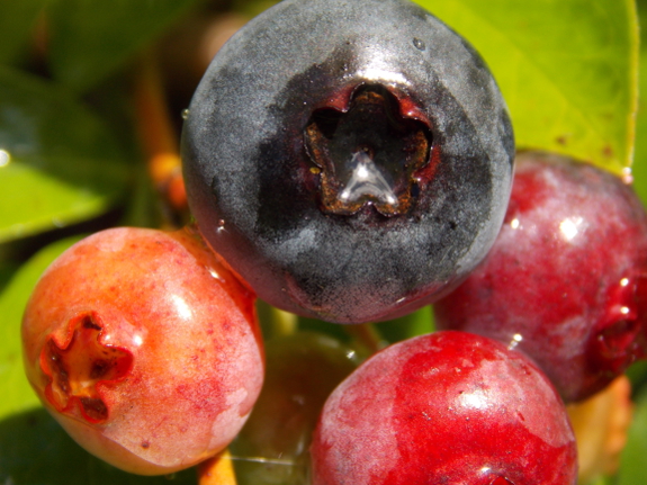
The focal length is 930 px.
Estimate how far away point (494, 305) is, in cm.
4.5
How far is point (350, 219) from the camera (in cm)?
3.8
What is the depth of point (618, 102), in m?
0.05
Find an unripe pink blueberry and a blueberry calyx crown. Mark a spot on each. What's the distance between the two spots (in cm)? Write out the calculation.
Unripe pink blueberry: at (144, 348), depth ≈ 3.9 cm
Blueberry calyx crown: at (367, 153), depth ≈ 3.9 cm
Gap across the image ≈ 1.2 cm
Depth gap = 3.9 - 3.9 = 0.0 cm
Distance = √(gap across the image² + depth gap²) = √(1.2² + 0.0²) = 1.2 cm
